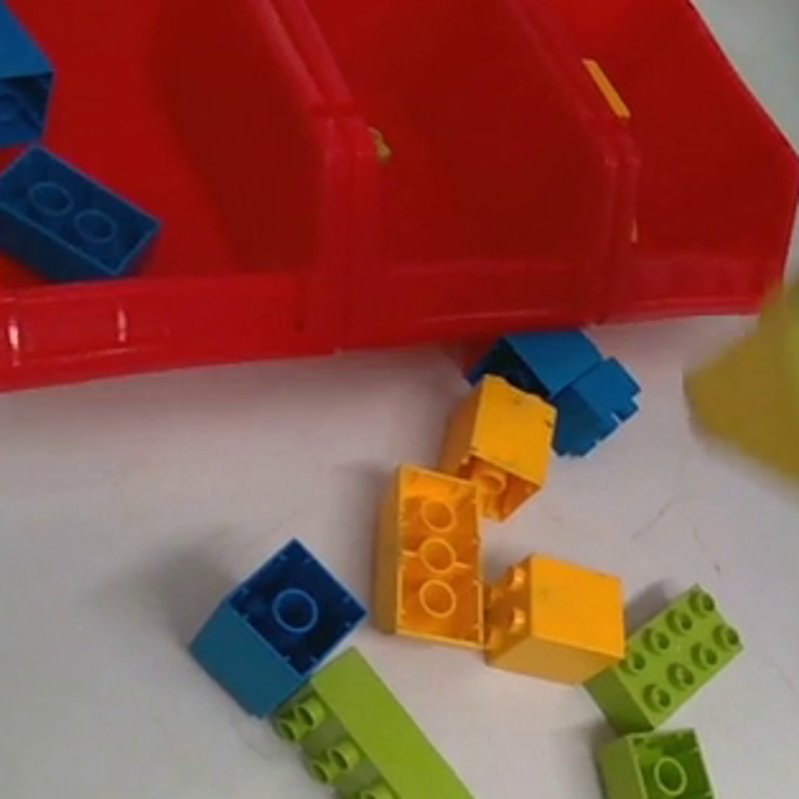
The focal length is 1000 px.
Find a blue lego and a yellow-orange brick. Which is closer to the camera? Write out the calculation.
Blue lego: pixel (278, 627), depth ≈ 28.2 cm
Yellow-orange brick: pixel (553, 617), depth ≈ 33.7 cm
Depths: 28.2 < 33.7
Closer to the camera: blue lego
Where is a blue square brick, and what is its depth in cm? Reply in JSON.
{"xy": [1, 67], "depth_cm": 32.4}
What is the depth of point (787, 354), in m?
0.154
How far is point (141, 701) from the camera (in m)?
0.291
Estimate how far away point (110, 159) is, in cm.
36.7
